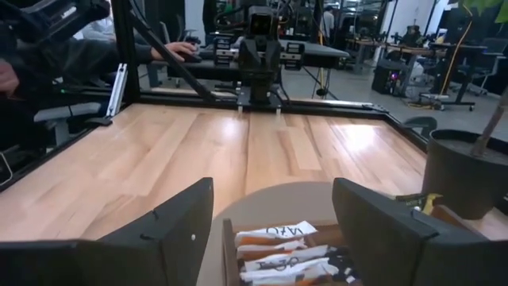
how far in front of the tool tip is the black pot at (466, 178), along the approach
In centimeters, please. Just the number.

20.2

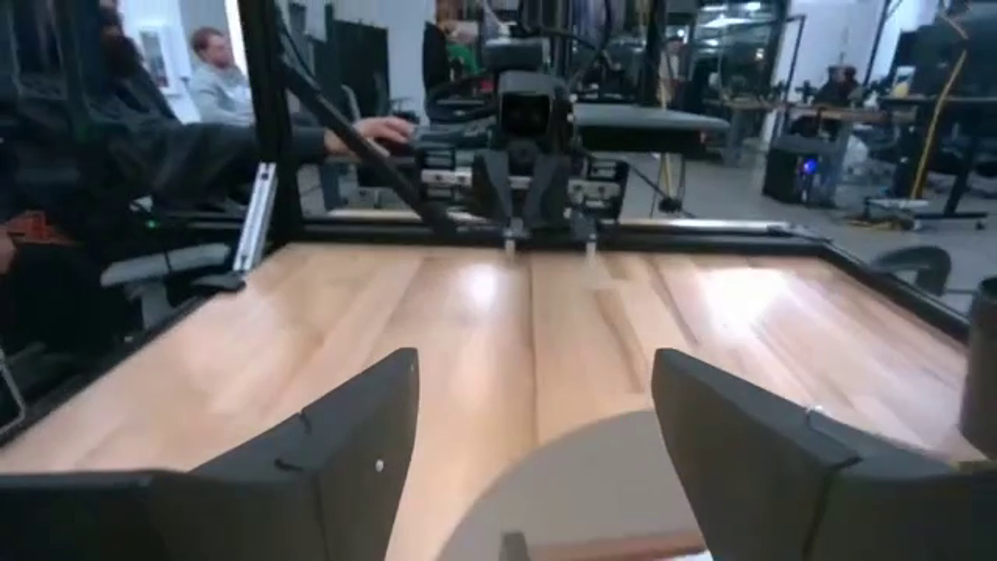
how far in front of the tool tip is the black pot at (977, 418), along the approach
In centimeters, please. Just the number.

17.5

